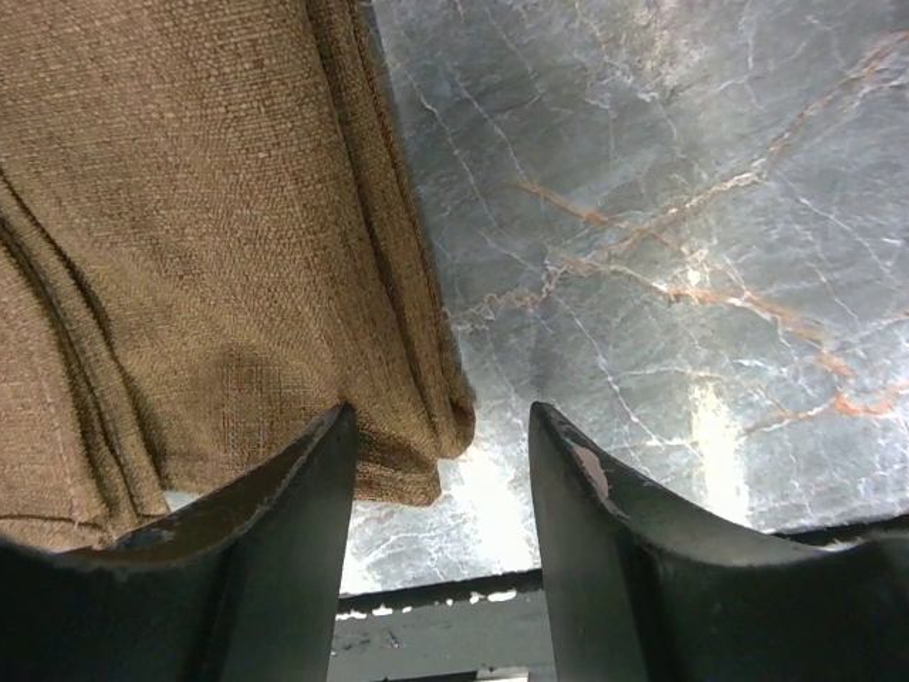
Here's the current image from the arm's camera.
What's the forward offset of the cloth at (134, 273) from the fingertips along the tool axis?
19 mm
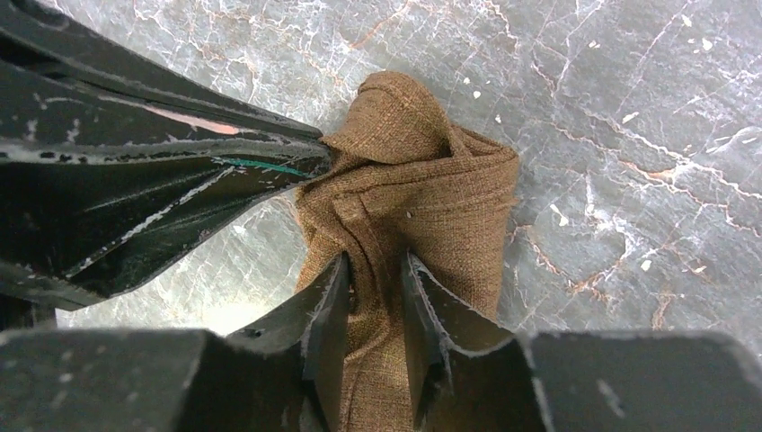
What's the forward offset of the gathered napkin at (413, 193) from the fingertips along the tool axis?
8 mm
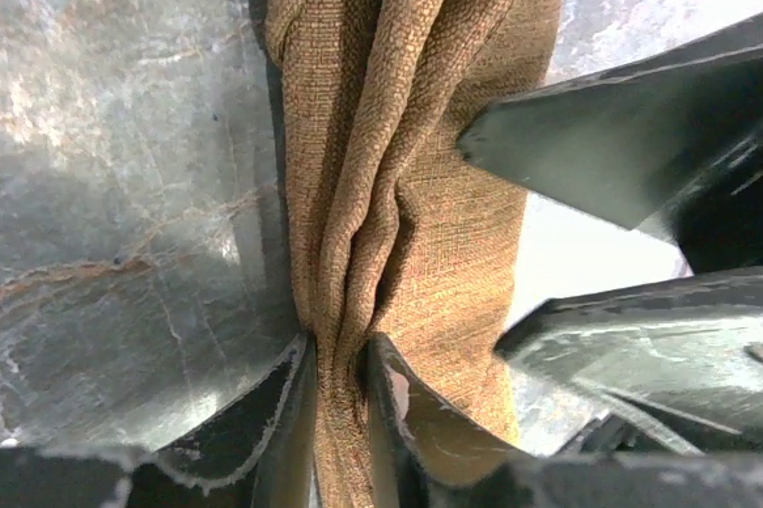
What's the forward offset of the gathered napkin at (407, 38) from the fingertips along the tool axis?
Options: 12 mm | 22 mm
22 mm
